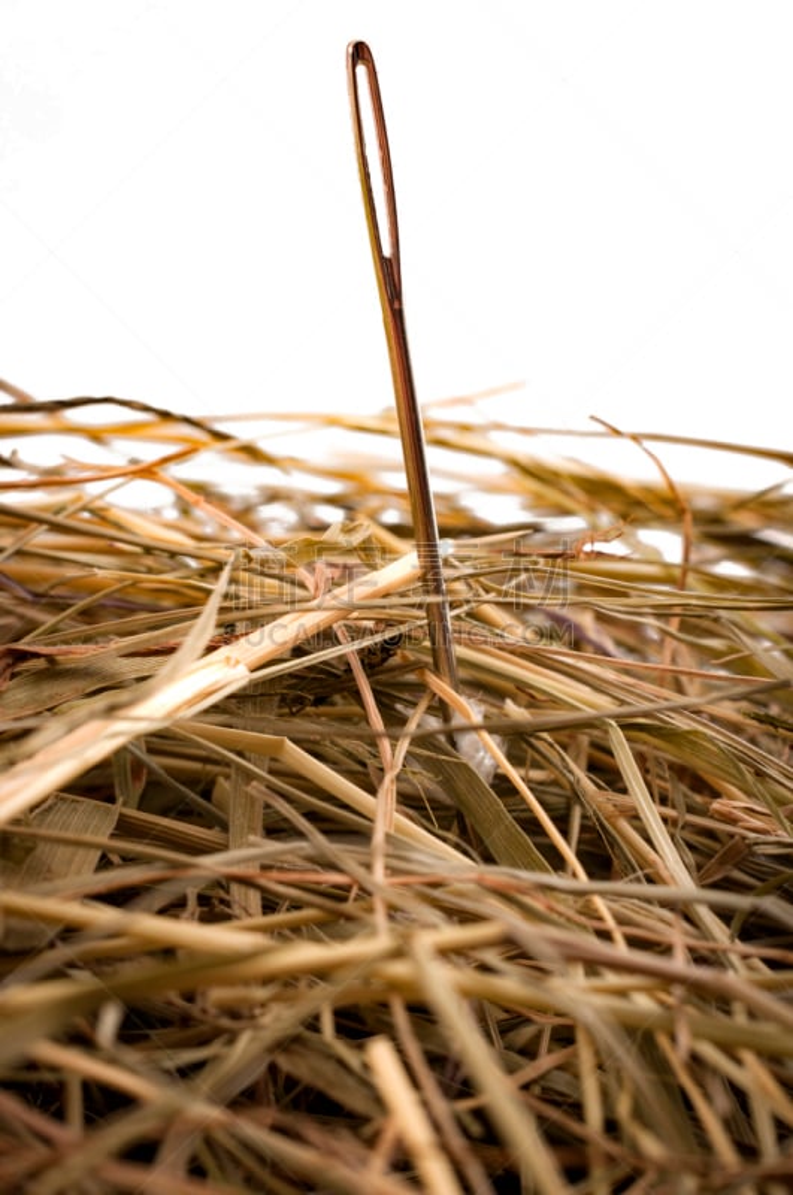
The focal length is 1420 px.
<question>Distance of the metal needle located at 400,356 from the lens?
A) 6 cm
B) 3 cm
C) 10 cm
D) 17 cm</question>
<answer>C</answer>
